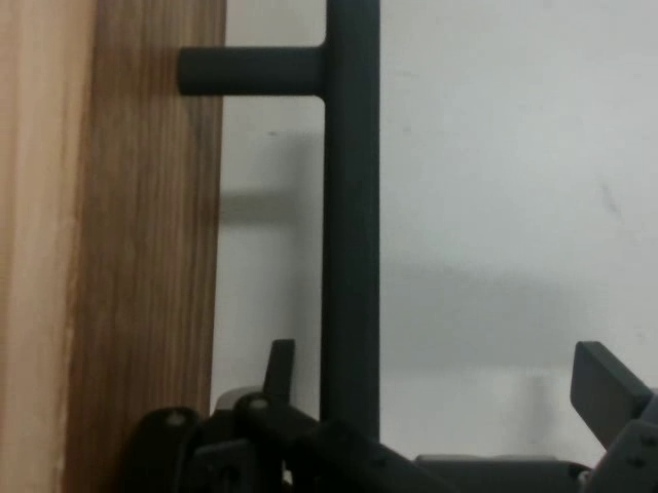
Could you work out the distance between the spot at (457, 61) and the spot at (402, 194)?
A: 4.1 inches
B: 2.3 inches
B
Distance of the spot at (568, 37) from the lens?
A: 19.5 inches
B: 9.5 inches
B
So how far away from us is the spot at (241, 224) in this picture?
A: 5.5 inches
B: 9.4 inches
B
